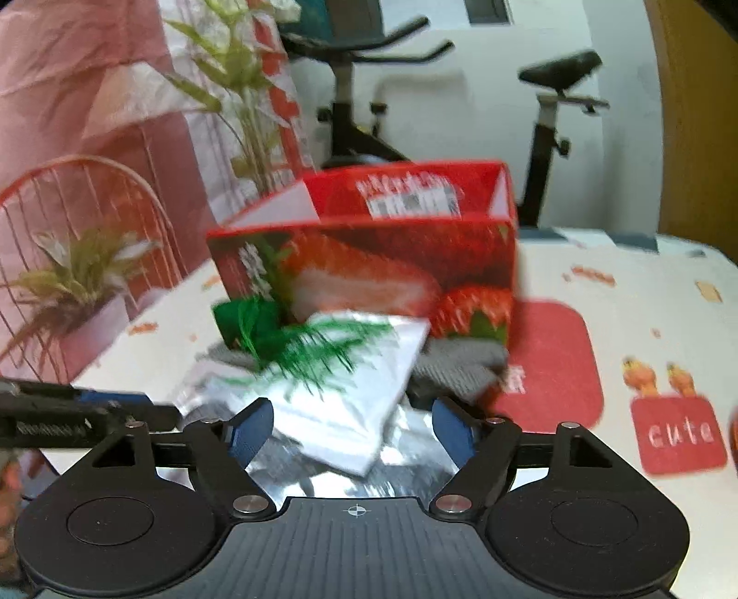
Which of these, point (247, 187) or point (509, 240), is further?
point (247, 187)

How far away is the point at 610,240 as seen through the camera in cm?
42.1

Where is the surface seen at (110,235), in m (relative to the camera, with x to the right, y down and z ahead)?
(-0.381, -0.134, 0.428)

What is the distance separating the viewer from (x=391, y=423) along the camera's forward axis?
219 millimetres

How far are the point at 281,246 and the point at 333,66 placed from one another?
81.5 centimetres

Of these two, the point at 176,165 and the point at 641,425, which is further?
the point at 176,165

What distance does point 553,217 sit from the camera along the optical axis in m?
1.043

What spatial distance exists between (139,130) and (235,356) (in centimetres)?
45.3

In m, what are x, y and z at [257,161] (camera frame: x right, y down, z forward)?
(-0.222, -0.369, 0.711)

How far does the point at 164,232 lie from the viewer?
531 millimetres

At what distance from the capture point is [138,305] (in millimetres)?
498

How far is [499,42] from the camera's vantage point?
75.6 centimetres

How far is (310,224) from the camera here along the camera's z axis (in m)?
0.277

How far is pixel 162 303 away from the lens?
525 millimetres

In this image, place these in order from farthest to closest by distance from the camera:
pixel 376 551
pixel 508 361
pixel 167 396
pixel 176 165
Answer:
pixel 176 165 > pixel 167 396 > pixel 508 361 > pixel 376 551

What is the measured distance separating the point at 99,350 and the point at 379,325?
1.456 ft

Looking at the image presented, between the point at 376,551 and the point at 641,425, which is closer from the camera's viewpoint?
the point at 376,551

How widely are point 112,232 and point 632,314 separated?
0.705 meters

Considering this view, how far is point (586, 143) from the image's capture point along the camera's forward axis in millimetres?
841

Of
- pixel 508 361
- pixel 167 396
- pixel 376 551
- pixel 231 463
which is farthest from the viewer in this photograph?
pixel 167 396

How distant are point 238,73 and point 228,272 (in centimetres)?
57.1

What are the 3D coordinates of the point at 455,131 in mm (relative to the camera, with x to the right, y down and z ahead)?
(345, -646, 1006)

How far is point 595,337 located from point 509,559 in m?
0.305
